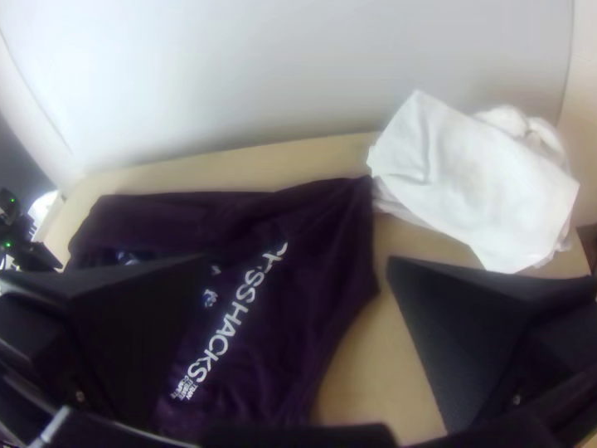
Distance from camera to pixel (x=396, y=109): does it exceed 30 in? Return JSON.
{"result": false}
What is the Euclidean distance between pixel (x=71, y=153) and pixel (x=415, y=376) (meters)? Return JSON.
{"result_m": 1.499}
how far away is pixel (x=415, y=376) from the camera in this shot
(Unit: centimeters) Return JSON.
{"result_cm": 24.3}
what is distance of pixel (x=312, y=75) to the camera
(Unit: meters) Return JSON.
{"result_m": 0.590}
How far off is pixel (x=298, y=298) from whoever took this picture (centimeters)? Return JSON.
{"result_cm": 31.8}
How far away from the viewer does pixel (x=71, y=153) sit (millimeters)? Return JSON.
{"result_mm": 1010}
